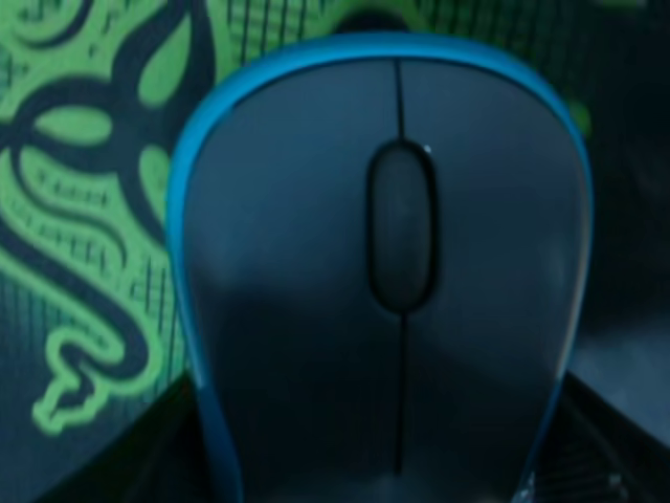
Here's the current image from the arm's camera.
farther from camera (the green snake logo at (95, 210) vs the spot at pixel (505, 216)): green snake logo at (95, 210)
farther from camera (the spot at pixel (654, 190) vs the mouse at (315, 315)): spot at pixel (654, 190)
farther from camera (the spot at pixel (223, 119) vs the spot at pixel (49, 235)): spot at pixel (49, 235)
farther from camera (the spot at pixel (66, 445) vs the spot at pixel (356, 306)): spot at pixel (66, 445)
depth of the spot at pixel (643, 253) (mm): 132
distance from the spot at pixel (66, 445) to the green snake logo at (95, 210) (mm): 69
